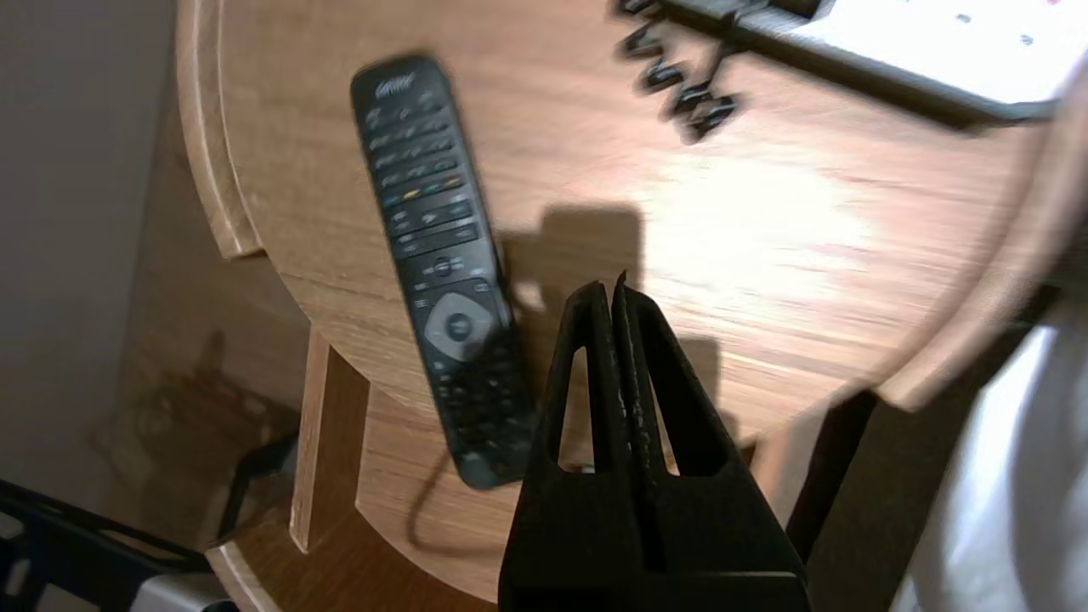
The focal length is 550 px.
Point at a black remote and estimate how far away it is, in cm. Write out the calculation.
Position in the image: (425, 179)
Edge pixels: (391, 60), (509, 481)
Size in pixels = √((509 − 391)² + (481 − 60)²) = 437 px
True size ≈ 20.4 cm
Depth = focal length × true size ÷ size in pixels = 550 × 20.4 ÷ 437 = 25.7 cm
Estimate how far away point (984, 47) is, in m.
0.192
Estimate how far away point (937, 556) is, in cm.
50.8
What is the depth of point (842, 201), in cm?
23.0
